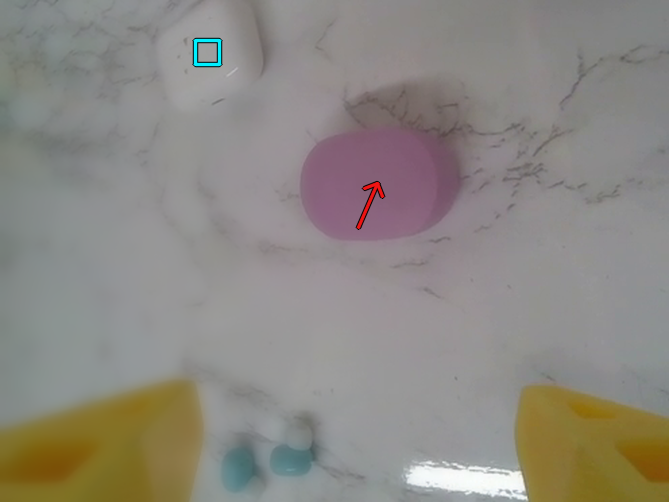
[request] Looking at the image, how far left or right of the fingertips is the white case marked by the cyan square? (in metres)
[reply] 0.068 meters left.
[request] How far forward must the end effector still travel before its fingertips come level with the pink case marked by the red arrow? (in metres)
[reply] 0.103 meters.
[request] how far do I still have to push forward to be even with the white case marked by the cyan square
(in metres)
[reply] 0.174 meters.
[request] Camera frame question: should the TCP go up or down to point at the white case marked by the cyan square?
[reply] Up.
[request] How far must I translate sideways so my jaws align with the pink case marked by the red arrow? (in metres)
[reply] 0.006 meters right.
